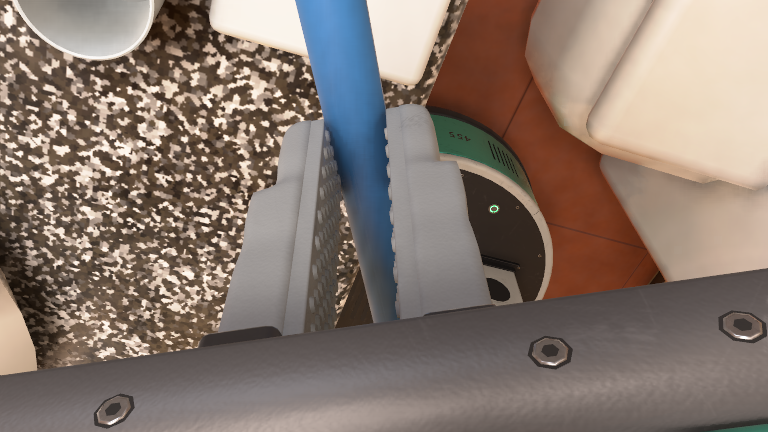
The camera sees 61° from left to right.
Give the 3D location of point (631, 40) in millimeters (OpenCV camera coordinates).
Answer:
(334, -237, 874)

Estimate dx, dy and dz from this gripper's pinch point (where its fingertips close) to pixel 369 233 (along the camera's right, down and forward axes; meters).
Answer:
(0.002, 0.022, 0.007)

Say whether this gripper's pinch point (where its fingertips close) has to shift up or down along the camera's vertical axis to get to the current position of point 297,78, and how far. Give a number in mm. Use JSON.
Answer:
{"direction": "up", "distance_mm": 72}

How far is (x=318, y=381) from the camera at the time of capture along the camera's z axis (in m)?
0.074

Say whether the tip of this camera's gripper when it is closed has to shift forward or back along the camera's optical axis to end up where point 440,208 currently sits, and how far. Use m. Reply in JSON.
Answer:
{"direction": "back", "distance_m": 0.045}

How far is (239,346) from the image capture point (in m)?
0.080

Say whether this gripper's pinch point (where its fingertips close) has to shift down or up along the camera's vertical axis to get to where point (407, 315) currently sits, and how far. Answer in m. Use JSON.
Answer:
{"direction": "down", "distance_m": 0.032}

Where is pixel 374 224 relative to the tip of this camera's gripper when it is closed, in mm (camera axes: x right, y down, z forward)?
(3, 20, 6)

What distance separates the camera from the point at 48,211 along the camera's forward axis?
1.546 feet

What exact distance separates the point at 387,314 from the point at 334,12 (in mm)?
89

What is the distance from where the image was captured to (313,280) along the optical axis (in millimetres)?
113

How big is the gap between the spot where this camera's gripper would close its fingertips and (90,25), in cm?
25.0

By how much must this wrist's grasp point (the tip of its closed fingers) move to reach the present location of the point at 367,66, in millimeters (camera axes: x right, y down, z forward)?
(2, -16, -17)

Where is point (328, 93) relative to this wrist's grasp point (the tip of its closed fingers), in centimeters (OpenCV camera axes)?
(-0.7, -1.1, -1.5)

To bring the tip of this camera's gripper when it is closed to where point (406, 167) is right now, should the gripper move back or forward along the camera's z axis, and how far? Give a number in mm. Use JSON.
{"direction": "back", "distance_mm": 32}

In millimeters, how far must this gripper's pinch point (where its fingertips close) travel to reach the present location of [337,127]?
12

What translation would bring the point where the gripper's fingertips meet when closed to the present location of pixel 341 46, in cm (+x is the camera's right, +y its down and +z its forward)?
(-0.4, -2.0, -2.3)

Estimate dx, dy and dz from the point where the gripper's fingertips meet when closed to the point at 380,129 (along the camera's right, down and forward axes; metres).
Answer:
(0.005, -0.004, -0.008)
